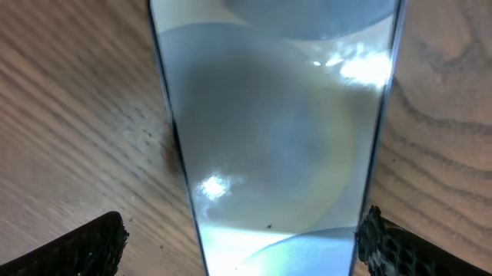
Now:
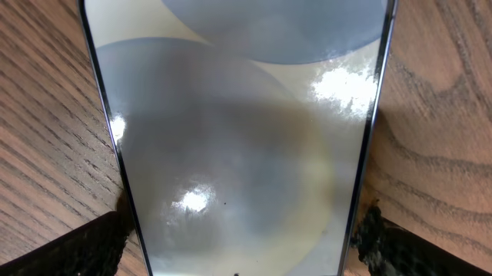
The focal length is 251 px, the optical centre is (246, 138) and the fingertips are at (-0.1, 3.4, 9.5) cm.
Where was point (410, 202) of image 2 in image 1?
[424, 162]
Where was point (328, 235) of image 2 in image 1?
[349, 189]
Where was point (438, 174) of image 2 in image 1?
[450, 136]
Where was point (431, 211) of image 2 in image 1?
[444, 170]
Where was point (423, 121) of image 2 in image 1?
[435, 87]
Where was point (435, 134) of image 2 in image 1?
[447, 99]
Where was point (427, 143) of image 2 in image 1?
[439, 108]
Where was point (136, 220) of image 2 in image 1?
[186, 180]
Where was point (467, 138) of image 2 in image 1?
[477, 102]
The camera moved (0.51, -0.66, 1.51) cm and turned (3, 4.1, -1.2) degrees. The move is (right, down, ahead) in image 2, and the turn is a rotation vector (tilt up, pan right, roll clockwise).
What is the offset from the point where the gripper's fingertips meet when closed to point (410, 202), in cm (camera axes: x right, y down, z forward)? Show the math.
Match in image 1: (424, 162)
Lens distortion: small
With the camera's turn undone = (424, 162) rotated by (-3, -4.1, 1.2) degrees = (399, 177)
Shift in y = 177 − 202 = -25 px
Pixels from centre = 177 − 138 = 39 px
Depth = (focal length × move down − pixels from centre × move ahead) / shift = (251 × (-0.66) − 39 × 1.51) / (-25) = (-165.66 − 58.89) / (-25) = -224.55 / (-25) = 9.0 cm
Right of the camera = (x − centre x) × depth / focal length = (410 − 246) × 9.0 / 251 = 5.9 cm
Down from the camera = (y − centre y) × depth / focal length = (202 − 138) × 9.0 / 251 = 2.3 cm
From the fingertips = (right, down, depth) − fingertips = (5.9, 2.3, 9.0) − (-0.1, 3.4, 9.5) = (6.0, -1.1, -0.5) cm
Would closing now pinch that exact spot? no
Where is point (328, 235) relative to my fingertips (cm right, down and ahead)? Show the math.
Match in image 1: (349, 189)
Lens distortion: small
With the camera's turn undone = (349, 189) rotated by (-3, -4.1, 1.2) degrees = (328, 203)
Shift in y = 203 − 235 = -32 px
Pixels from centre = 203 − 138 = 65 px
Depth = (focal length × move down − pixels from centre × move ahead) / shift = (251 × (-0.66) − 65 × 1.51) / (-32) = (-165.66 − 98.15) / (-32) = -263.81 / (-32) = 8.2 cm
Right of the camera = (x − centre x) × depth / focal length = (328 − 246) × 8.2 / 251 = 2.7 cm
Down from the camera = (y − centre y) × depth / focal length = (235 − 138) × 8.2 / 251 = 3.2 cm
From the fingertips = (right, down, depth) − fingertips = (2.7, 3.2, 8.2) − (-0.1, 3.4, 9.5) = (2.8, -0.2, -1.3) cm
Would closing now pinch that exact spot? maybe
